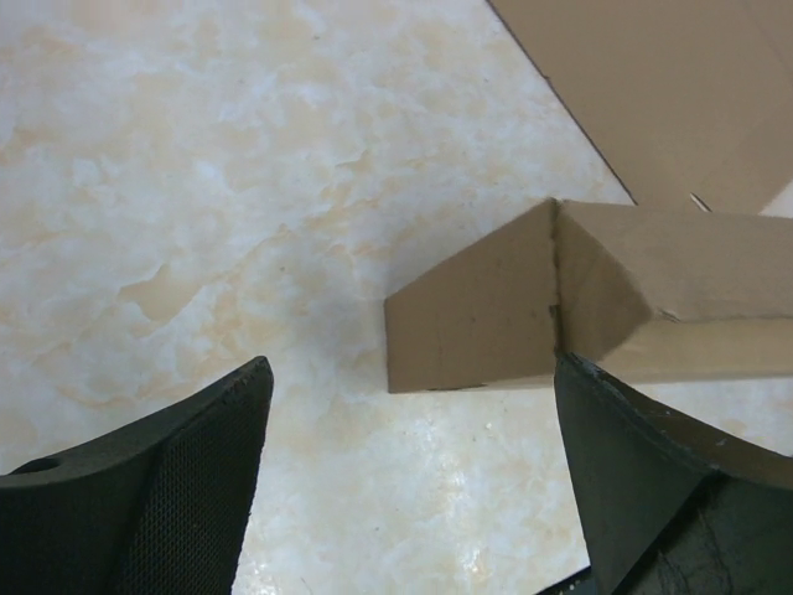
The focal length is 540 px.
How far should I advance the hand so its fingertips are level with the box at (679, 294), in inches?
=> 0.7 in
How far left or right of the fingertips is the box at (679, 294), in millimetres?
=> 76 mm right
